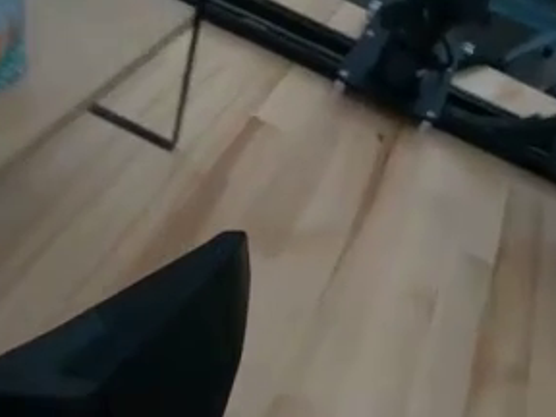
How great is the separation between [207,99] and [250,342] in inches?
10.88

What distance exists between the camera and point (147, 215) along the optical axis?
537 millimetres

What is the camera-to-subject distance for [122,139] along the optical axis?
58.7 cm

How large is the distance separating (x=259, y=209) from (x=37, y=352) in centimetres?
50.0

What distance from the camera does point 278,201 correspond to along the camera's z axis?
1.904 feet

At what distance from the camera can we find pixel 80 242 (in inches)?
19.91

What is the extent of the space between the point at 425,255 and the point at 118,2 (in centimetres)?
33.8

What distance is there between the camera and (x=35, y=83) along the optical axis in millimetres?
392

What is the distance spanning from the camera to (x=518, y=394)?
0.499m

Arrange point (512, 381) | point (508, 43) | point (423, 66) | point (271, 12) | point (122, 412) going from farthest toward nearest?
point (508, 43), point (271, 12), point (423, 66), point (512, 381), point (122, 412)

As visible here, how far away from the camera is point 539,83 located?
96.76 inches

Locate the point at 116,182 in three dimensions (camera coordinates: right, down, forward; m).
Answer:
(-0.134, -0.023, 0.553)

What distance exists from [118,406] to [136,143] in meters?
0.539

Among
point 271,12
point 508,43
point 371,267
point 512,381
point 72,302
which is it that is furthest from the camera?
point 508,43

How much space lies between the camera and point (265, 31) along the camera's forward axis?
2.411ft

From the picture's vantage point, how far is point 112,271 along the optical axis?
0.495m

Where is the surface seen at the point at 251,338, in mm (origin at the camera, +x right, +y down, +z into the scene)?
(-18, 96, 483)

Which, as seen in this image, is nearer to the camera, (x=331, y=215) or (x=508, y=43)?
(x=331, y=215)

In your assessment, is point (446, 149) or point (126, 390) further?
point (446, 149)

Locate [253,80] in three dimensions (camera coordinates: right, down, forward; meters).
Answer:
(-0.025, -0.141, 0.688)

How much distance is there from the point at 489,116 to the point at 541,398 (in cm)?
35.4

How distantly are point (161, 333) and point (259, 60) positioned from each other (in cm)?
66.7

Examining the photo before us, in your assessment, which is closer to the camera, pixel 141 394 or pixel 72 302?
pixel 141 394
